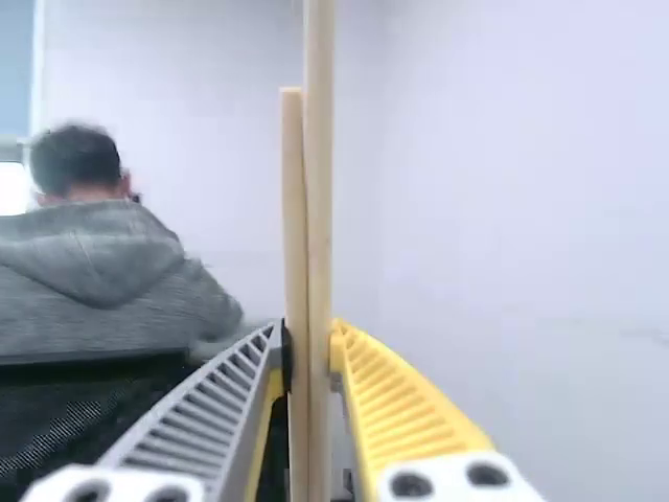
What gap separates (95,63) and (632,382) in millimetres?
1426

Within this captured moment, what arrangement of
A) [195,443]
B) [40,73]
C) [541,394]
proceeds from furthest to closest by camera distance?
[40,73] → [541,394] → [195,443]

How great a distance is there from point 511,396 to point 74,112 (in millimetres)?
1291

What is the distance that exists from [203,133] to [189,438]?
1407 millimetres

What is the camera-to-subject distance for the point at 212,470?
0.08 metres

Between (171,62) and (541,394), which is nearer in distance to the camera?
(541,394)

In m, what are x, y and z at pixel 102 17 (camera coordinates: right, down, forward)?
(-0.600, -0.621, 1.300)

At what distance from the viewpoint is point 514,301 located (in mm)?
984

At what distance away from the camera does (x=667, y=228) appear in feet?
2.36

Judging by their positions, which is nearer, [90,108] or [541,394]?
[541,394]

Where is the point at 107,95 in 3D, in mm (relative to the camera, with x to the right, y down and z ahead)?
(-592, -409, 1309)

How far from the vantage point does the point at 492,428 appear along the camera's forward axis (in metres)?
1.04

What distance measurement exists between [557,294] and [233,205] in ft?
3.06

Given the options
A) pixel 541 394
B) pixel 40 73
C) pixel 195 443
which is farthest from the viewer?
pixel 40 73

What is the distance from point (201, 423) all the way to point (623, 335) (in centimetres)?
86.3

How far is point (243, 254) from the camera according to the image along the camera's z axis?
147.6cm

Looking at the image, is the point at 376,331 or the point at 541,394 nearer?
the point at 541,394

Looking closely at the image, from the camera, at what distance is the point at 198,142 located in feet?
4.59

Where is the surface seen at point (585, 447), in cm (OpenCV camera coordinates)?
(46.1, 35.4, 83.6)

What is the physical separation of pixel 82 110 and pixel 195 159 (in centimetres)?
31.9

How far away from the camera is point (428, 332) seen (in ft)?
4.11

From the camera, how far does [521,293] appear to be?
96.8cm

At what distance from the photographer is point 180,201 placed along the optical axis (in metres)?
1.40
